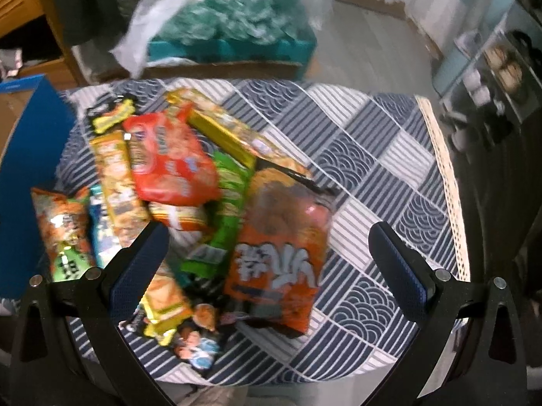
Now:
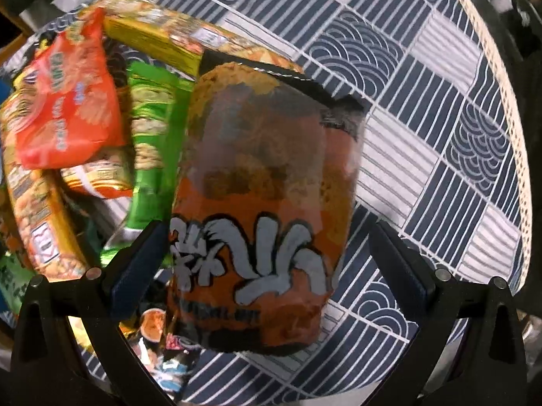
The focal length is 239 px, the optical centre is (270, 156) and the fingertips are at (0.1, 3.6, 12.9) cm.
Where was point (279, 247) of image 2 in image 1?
[293, 259]
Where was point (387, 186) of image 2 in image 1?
[354, 245]
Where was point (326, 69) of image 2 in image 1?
[324, 172]
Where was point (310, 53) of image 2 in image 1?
[316, 161]
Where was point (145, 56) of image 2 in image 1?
[211, 142]
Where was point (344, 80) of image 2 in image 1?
[334, 180]
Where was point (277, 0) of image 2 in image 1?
[301, 122]
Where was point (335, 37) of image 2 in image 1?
[332, 152]
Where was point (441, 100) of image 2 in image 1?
[396, 193]
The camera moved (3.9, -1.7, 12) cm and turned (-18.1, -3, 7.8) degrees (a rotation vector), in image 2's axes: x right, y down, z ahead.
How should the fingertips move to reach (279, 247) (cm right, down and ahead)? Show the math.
Match in image 1: (293, 259)
Lens distortion: too large to triangulate
Estimated depth ≈ 9.1 cm
Right of the camera ≈ 0.4 cm
Down from the camera ≈ 3.6 cm
From the fingertips = (right, down, depth) − fingertips = (0.4, 3.6, 9.1) − (0.1, 3.6, 12.9) = (0.3, 0.0, -3.8) cm
Is that point where the fingertips would close? maybe
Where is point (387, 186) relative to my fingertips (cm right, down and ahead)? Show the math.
Match in image 1: (354, 245)
Lens distortion: too large to triangulate
Estimated depth ≈ 16.3 cm
Right of the camera ≈ 8.8 cm
Down from the camera ≈ 2.3 cm
From the fingertips = (right, down, depth) − fingertips = (8.8, 2.3, 16.3) − (0.1, 3.6, 12.9) = (8.7, -1.3, 3.4) cm
Is that point where the fingertips would close? no
